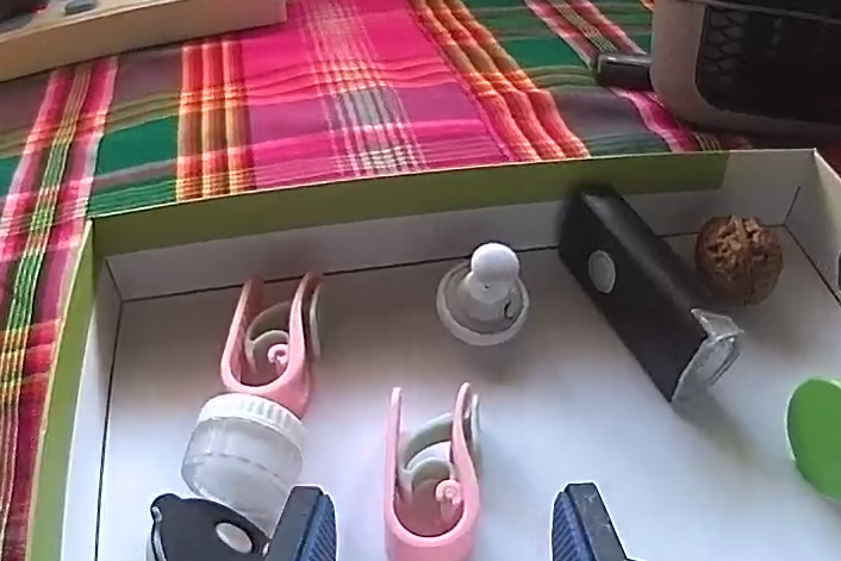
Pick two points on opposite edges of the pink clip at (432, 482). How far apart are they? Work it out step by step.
Actual size ≈ 2.1 cm
Endpoints: (386, 482), (477, 482)
Apparent size = 477 - 386 = 91 px
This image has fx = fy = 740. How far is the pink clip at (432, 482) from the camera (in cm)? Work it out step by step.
Depth = focal length * actual size / apparent size = 740 * 2.1 / 91 = 17.1 cm
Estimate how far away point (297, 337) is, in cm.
18.6
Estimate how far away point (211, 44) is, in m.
0.343
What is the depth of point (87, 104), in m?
0.310
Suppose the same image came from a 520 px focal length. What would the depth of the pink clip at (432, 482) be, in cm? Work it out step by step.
Depth = focal length * actual size / apparent size = 520 * 2.1 / 91 = 12.0 cm
